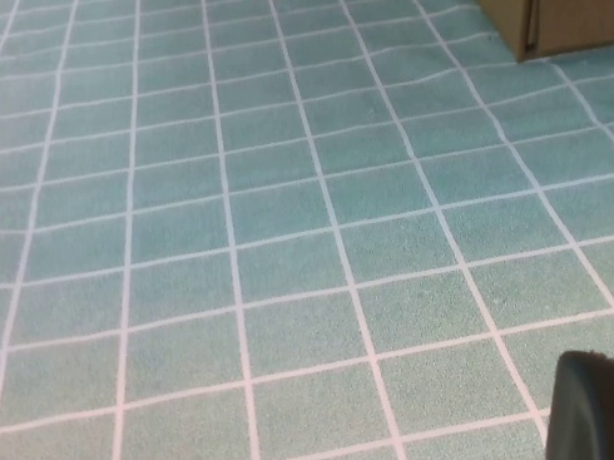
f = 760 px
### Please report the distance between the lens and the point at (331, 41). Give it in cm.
I'd say 47.9 cm.

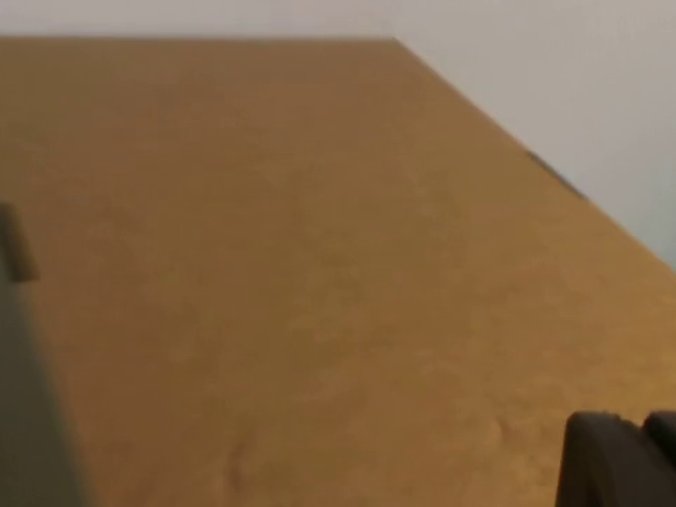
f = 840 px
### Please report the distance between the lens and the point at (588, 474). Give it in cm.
I'd say 10.3 cm.

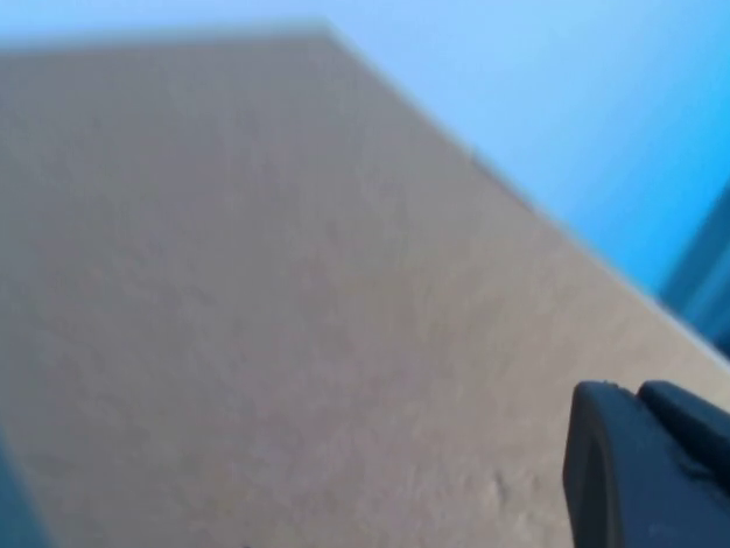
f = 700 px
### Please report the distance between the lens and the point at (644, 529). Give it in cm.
I'd say 7.2 cm.

